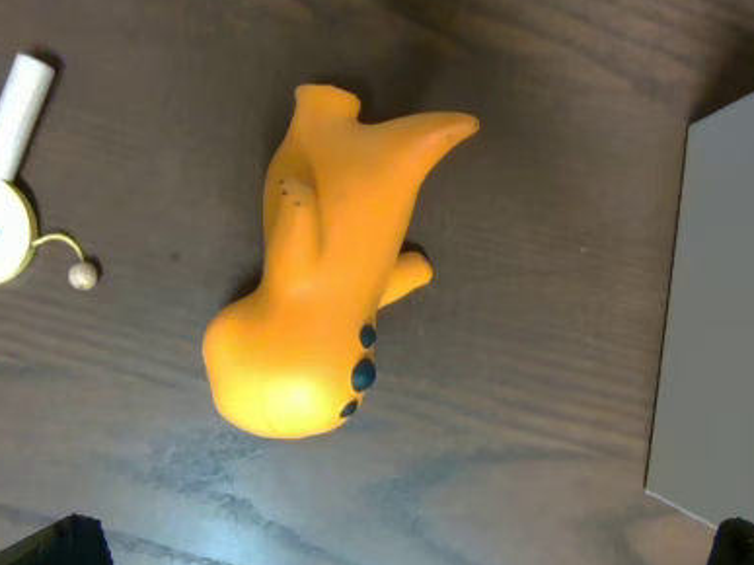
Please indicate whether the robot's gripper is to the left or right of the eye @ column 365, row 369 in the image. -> Right
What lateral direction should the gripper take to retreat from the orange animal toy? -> Right
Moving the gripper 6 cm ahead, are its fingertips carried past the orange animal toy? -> No
